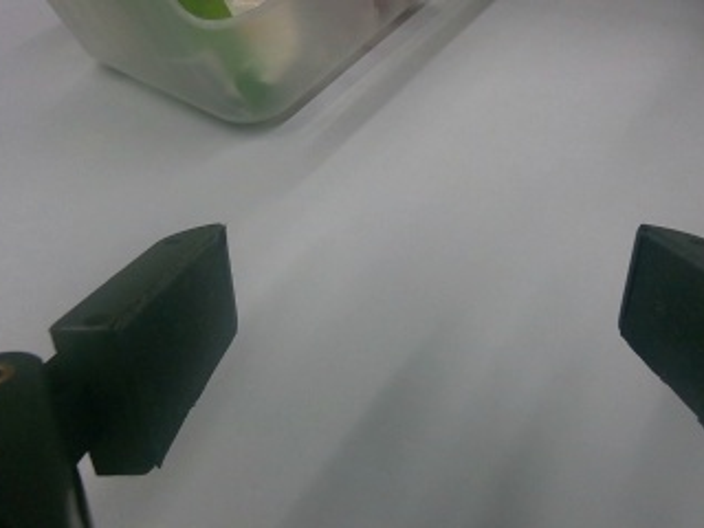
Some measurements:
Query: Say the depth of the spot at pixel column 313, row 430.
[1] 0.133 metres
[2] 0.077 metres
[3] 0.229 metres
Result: [1] 0.133 metres
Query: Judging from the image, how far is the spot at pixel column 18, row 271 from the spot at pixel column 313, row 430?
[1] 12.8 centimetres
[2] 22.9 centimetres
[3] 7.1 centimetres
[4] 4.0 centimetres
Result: [1] 12.8 centimetres
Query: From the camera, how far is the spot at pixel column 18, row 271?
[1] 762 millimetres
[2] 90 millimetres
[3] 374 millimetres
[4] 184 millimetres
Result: [4] 184 millimetres
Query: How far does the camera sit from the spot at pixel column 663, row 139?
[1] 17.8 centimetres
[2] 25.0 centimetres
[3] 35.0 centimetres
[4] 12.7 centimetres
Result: [1] 17.8 centimetres
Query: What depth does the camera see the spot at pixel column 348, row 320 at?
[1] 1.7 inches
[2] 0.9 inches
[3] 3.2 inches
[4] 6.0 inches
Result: [4] 6.0 inches
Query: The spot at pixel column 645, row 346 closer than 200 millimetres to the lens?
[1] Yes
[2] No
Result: [1] Yes
